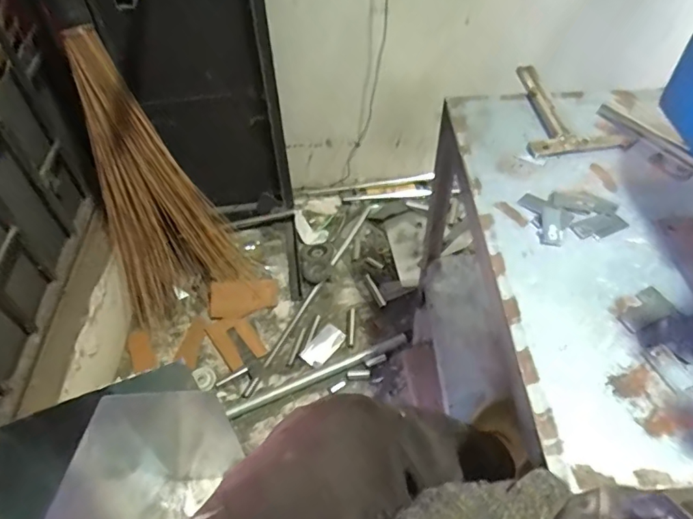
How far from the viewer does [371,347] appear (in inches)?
43.07

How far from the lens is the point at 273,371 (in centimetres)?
106.1

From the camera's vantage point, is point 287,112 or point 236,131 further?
point 287,112

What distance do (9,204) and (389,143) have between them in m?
0.854

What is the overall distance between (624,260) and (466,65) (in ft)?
2.426

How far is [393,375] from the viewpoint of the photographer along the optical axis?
3.474ft

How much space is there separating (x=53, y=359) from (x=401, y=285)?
2.368 feet

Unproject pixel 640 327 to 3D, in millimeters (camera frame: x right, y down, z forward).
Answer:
(305, 71, 525)

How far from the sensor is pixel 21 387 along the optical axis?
85.3 centimetres

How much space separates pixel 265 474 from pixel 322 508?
5.1cm

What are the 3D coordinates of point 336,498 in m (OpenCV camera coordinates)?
(-0.007, 0.178, 0.377)

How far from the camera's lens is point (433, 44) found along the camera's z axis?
1.117 m

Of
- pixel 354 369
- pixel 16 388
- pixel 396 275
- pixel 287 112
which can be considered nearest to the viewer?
pixel 16 388

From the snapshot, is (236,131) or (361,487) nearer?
(361,487)

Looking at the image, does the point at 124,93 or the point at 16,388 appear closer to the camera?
the point at 16,388

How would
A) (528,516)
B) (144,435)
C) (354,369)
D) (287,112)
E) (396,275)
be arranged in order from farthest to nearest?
1. (287,112)
2. (396,275)
3. (354,369)
4. (144,435)
5. (528,516)

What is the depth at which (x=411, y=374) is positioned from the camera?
1059 mm

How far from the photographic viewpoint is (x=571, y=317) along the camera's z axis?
0.541 meters

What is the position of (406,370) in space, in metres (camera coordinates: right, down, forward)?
(0.126, 0.234, 1.064)

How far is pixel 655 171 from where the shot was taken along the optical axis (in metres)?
0.681

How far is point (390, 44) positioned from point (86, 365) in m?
0.896

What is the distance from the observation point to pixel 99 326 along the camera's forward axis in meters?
1.010

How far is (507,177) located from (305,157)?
73.3 cm
